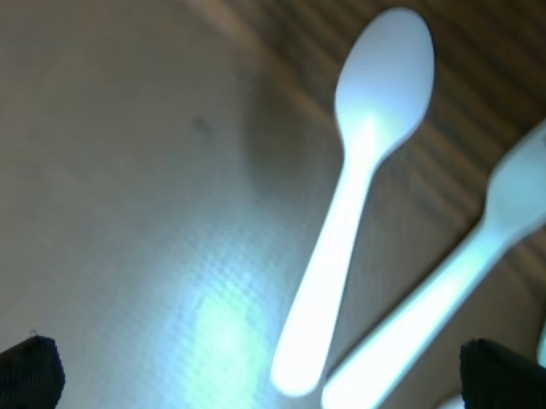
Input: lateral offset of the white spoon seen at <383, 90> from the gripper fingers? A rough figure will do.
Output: 50 mm to the right
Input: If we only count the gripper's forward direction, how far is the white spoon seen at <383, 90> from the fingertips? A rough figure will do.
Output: 97 mm
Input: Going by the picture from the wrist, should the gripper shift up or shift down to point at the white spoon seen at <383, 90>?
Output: up
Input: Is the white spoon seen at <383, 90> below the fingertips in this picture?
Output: no
